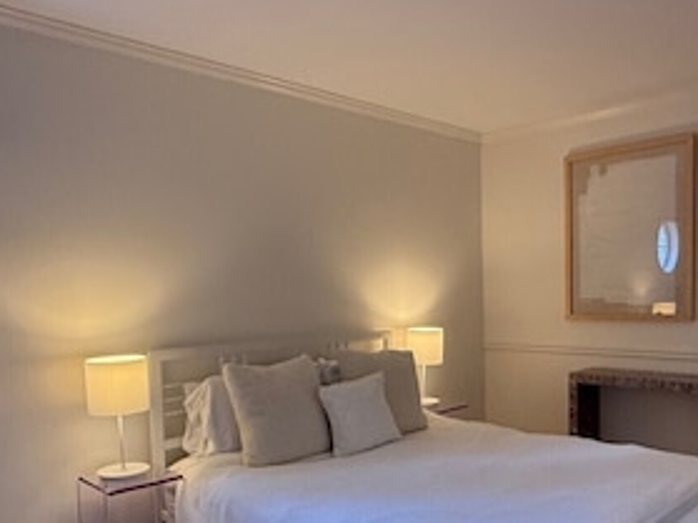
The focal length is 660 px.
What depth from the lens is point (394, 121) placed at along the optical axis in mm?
4616

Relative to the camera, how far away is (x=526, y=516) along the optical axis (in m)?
2.11

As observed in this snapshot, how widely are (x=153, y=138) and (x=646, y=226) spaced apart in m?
3.00

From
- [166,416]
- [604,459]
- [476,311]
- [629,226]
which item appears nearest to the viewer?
[604,459]

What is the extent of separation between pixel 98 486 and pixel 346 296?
1883 millimetres

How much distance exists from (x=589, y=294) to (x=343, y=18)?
2.54 meters

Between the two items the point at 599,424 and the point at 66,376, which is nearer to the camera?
the point at 66,376

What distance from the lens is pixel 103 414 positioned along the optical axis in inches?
117

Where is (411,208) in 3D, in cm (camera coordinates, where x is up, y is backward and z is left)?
(34, -469, -47)

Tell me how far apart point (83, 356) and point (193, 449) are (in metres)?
0.66

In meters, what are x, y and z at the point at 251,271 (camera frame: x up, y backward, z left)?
(-0.08, -3.80, 0.52)

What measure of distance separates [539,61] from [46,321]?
2.77m

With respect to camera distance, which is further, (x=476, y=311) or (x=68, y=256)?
(x=476, y=311)

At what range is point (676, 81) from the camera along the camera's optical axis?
3.93m

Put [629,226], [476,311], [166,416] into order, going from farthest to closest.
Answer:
[476,311]
[629,226]
[166,416]

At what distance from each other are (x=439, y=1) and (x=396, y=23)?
289 mm

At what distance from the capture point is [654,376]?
3913mm

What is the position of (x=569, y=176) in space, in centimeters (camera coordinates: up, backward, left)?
(57, -463, -157)

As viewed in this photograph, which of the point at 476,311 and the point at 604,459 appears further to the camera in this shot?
the point at 476,311

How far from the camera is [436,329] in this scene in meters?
4.51

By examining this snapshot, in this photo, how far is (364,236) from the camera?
14.4ft

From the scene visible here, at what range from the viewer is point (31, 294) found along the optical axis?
10.0 ft

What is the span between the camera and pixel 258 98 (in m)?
3.90
